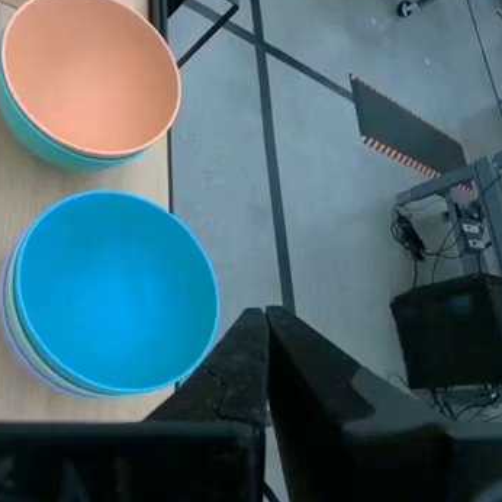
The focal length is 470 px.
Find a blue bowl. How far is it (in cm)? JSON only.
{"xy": [118, 298], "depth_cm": 39.1}
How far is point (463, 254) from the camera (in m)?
2.51
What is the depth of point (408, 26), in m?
3.58
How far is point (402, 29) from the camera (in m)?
3.48
